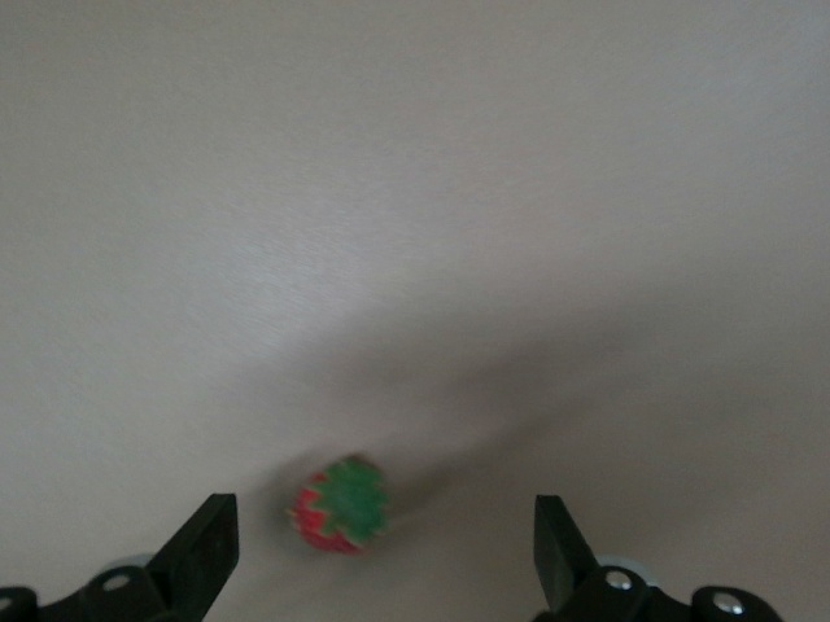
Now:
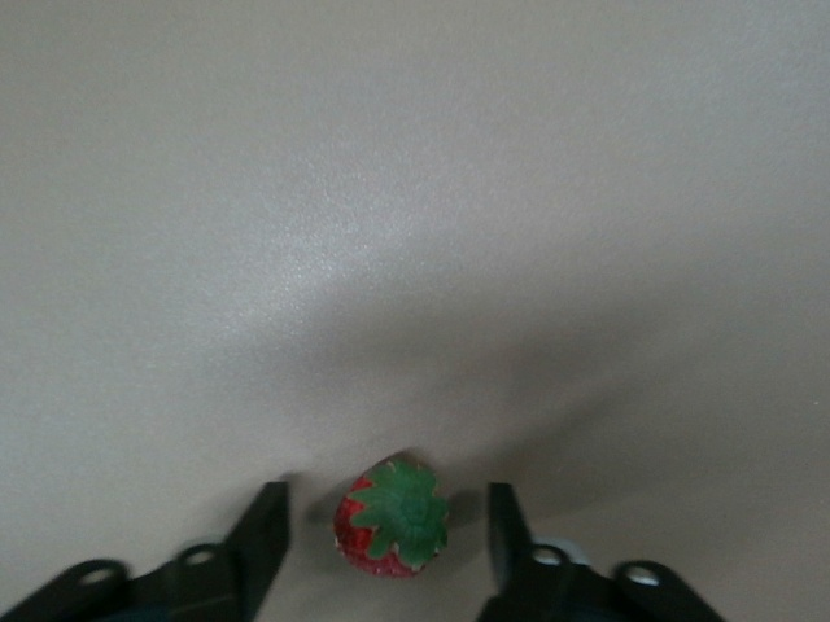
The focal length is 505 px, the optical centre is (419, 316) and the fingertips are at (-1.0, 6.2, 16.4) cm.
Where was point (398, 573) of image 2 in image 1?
[347, 550]
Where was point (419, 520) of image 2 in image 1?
[362, 508]
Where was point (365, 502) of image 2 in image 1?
[320, 492]
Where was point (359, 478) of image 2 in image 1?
[318, 473]
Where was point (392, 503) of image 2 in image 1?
[342, 493]
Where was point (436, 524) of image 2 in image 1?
[375, 511]
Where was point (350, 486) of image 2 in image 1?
[310, 479]
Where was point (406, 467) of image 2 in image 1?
[356, 466]
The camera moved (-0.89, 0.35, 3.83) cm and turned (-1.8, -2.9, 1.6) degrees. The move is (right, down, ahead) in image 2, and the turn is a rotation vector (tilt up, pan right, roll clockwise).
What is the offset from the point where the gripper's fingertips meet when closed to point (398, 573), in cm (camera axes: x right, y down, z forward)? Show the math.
Match in image 1: (347, 550)
Lens distortion: small
Corrected for the turn = (347, 550) rotated by (1.8, 2.9, -1.6) degrees = (380, 531)
Disparity in y = 531 - 573 = -42 px
Pixels from centre = 531 - 316 = 215 px
Depth = (focal length * move down - pixels from centre * move ahead) / disparity = (505 * 0.35 - 215 * 3.83) / (-42) = (176.75 - 823.45) / (-42) = -646.7 / (-42) = 15.4 cm
Right of the camera = (x - centre x) * depth / focal length = (398 - 419) * 15.4 / 505 = -0.6 cm
Down from the camera = (y - centre y) * depth / focal length = (573 - 316) * 15.4 / 505 = 7.8 cm
Offset = (right, down, depth) - fingertips = (-0.6, 7.8, 15.4) - (-1.0, 6.2, 16.4) = (0.4, 1.6, -1.0) cm
If I closed now, would that point be between the fingertips? maybe
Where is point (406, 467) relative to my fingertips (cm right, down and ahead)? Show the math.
Match in image 1: (356, 466)
Lens distortion: small
Corrected for the turn = (356, 466) rotated by (1.8, 2.9, -1.6) degrees = (386, 450)
Disparity in x = 386 - 406 = -20 px
Pixels from centre = 386 - 419 = -33 px
Depth = (focal length * move right - pixels from centre * move ahead) / disparity = (505 * (-0.89) - (-33) * 3.83) / (-20) = (-449.45 - (-126.39)) / (-20) = -323.06 / (-20) = 16.2 cm
Right of the camera = (x - centre x) * depth / focal length = (406 - 419) * 16.2 / 505 = -0.4 cm
Down from the camera = (y - centre y) * depth / focal length = (467 - 316) * 16.2 / 505 = 4.8 cm
Offset = (right, down, depth) - fingertips = (-0.4, 4.8, 16.2) - (-1.0, 6.2, 16.4) = (0.6, -1.4, -0.2) cm
If I closed now, would that point be between the fingertips? maybe
